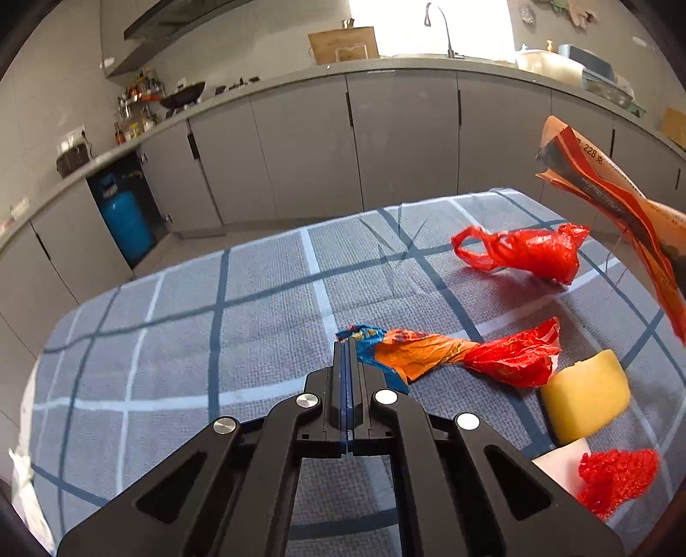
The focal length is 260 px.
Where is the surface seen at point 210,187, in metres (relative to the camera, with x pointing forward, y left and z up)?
(1.247, 0.699, 0.509)

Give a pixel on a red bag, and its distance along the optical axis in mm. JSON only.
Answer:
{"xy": [528, 253], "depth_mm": 188}

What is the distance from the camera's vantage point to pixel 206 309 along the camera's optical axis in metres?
0.249

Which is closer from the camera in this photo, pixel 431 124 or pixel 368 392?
pixel 368 392

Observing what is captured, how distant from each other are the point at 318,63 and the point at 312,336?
1.518 meters

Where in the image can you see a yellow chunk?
[583, 396]

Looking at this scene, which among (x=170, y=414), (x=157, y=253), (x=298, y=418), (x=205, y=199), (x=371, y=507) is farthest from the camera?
(x=157, y=253)

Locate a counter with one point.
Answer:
(168, 118)

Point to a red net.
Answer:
(618, 478)

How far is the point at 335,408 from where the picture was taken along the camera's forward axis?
0.077 meters

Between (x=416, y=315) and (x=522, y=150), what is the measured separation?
3.545 ft

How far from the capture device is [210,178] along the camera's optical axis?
1207mm

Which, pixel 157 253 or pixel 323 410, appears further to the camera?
pixel 157 253

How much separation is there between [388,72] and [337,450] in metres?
1.089

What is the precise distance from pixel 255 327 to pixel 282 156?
1061mm

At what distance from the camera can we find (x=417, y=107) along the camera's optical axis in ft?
2.698

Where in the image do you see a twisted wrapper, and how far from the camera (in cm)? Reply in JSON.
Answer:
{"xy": [450, 354], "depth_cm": 15.9}

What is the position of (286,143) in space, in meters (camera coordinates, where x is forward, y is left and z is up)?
(1.029, 0.232, 0.601)

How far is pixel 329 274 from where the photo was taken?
0.258m

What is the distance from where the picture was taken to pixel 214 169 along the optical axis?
3.838 ft

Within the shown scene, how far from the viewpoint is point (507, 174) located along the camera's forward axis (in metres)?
0.897

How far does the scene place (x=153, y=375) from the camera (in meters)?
0.192
